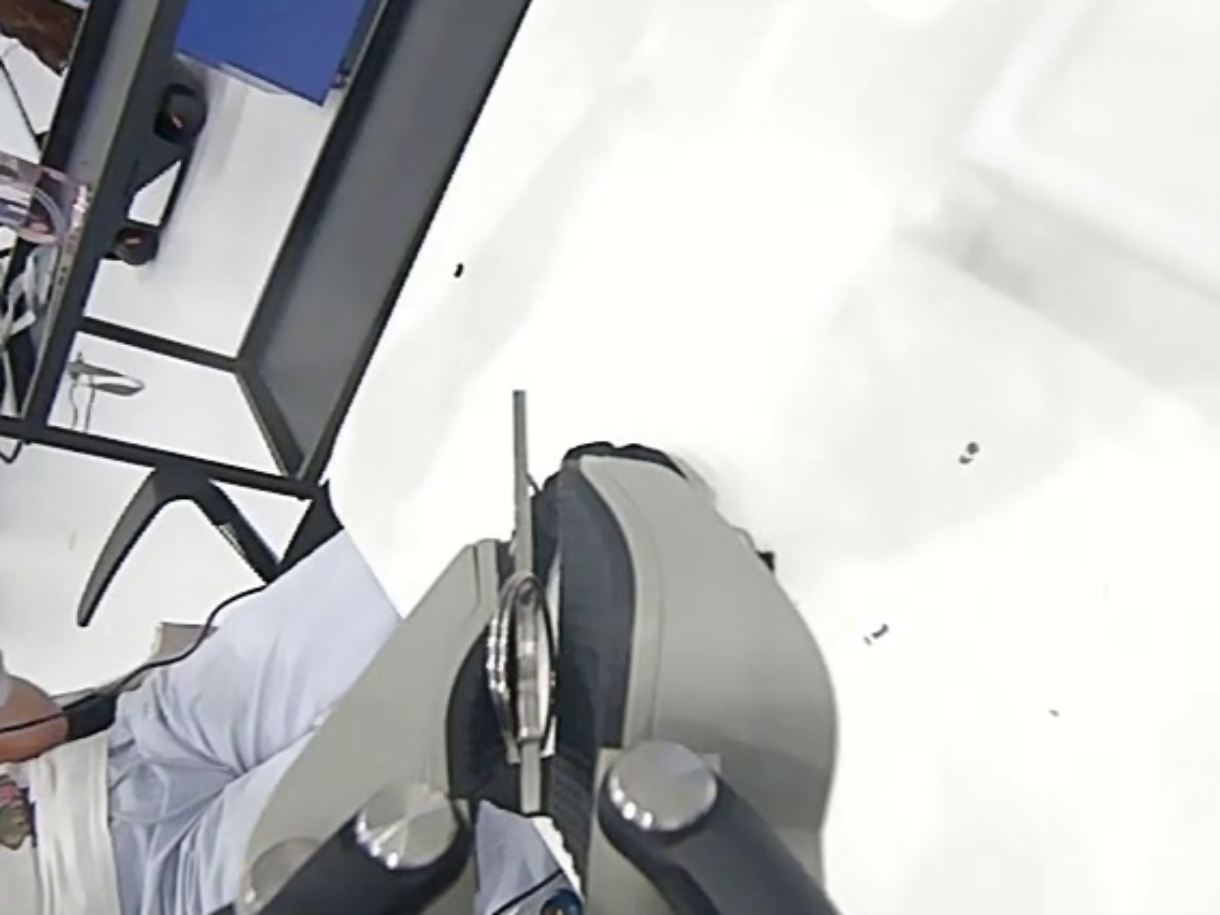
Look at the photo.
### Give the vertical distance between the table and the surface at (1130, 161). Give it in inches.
1.3

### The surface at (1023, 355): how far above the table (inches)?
0.0

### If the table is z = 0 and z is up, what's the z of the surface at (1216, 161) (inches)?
1.2

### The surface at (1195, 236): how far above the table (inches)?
1.3

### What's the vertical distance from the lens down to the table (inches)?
15.0

